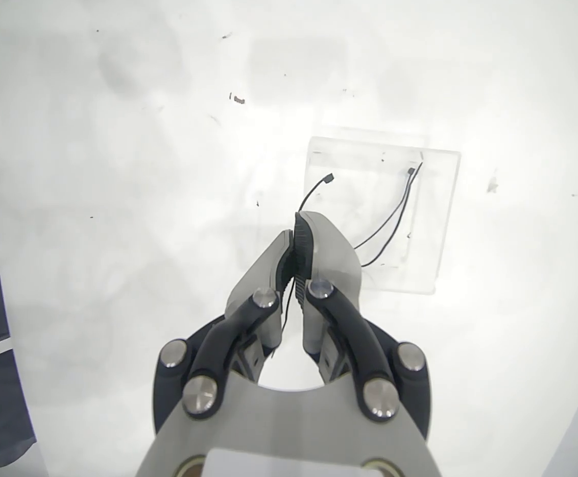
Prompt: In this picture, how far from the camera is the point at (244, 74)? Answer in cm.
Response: Approximately 16.1 cm

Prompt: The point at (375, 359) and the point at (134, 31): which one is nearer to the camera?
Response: The point at (375, 359)

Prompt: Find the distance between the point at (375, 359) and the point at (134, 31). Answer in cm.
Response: Approximately 23.8 cm

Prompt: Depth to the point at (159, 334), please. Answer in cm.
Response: Approximately 20.3 cm

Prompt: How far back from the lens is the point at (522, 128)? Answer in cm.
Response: Approximately 17.0 cm

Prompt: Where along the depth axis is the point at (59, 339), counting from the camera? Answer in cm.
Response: Approximately 20.3 cm

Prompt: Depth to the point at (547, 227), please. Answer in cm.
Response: Approximately 18.6 cm

